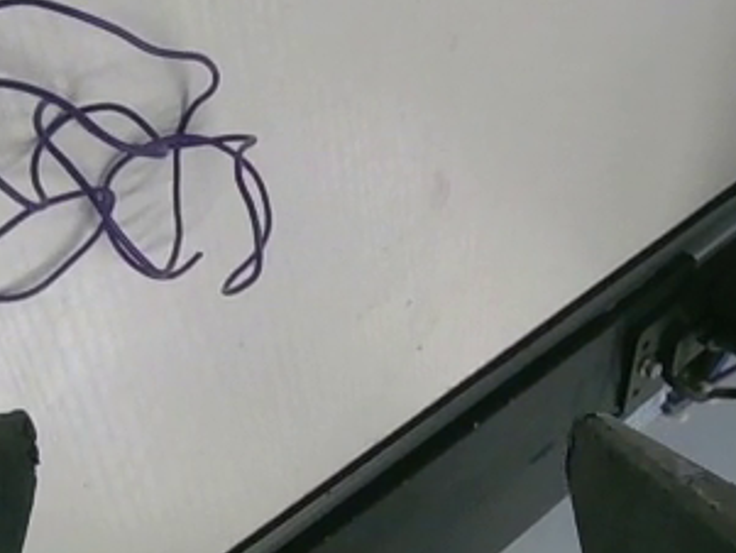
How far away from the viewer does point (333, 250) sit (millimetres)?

335

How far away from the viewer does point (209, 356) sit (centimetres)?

31.6

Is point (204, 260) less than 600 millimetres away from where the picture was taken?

Yes.

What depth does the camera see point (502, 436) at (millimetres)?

494

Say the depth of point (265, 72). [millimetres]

276

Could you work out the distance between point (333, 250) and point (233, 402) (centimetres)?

6.4

